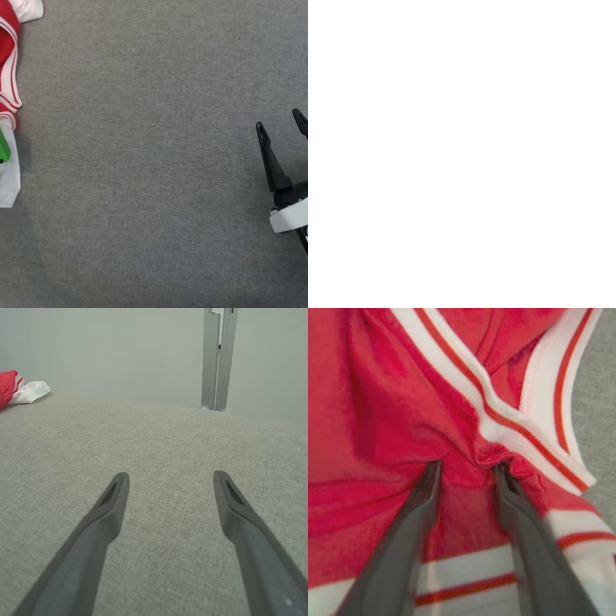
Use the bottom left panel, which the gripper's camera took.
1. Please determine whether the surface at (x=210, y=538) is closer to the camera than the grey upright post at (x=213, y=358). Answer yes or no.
yes
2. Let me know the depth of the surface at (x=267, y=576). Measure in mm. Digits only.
60
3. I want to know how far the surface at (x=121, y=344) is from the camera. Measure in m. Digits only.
0.607
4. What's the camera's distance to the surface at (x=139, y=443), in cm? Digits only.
22.6
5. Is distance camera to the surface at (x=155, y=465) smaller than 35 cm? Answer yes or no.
yes
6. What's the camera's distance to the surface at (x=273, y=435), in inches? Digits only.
8.8
